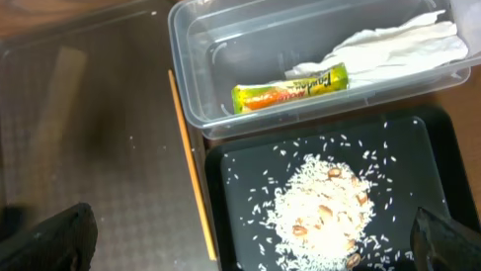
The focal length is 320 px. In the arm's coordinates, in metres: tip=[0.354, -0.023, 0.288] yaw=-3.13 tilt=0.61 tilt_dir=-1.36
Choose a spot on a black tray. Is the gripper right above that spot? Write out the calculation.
Black tray: at (426, 172)
Where the gripper would land: (283, 186)
Offset right in the picture ≈ 0.162 m
Offset up in the picture ≈ 0.018 m
Picture right, in the arm's axes = (cos(yaw), sin(yaw)) = (cos(-3.13), sin(-3.13)) = (-1.000, -0.012)
Picture up, in the arm's axes = (-sin(yaw), cos(yaw)) = (0.012, -1.000)
Move = offset right × picture right + offset up × picture up = 0.162 × (-1.000, -0.012) + 0.018 × (0.012, -1.000) = (-0.162, -0.020) m
New position = tip + move = (0.354, -0.023) + (-0.162, -0.020) = (0.192, -0.043) m
Distance to move = √((-0.162)² + (-0.020)²) = 0.163 m
Lined up (within 0.02 m)? 0.163 ≥ 0.02, so no
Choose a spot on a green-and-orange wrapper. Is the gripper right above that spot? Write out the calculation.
Green-and-orange wrapper: at (253, 97)
Where the gripper would land: (283, 186)
Offset right in the picture ≈ -0.032 m
Offset up in the picture ≈ 0.101 m
Picture right, in the arm's axes = (cos(yaw), sin(yaw)) = (cos(-3.13), sin(-3.13)) = (-1.000, -0.012)
Picture up, in the arm's axes = (-sin(yaw), cos(yaw)) = (0.012, -1.000)
Move = offset right × picture right + offset up × picture up = -0.032 × (-1.000, -0.012) + 0.101 × (0.012, -1.000) = (0.033, -0.101) m
New position = tip + move = (0.354, -0.023) + (0.033, -0.101) = (0.387, -0.124) m
Distance to move = √(0.033² + (-0.101)²) = 0.106 m
Lined up (within 0.02 m)? 0.106 ≥ 0.02, so no
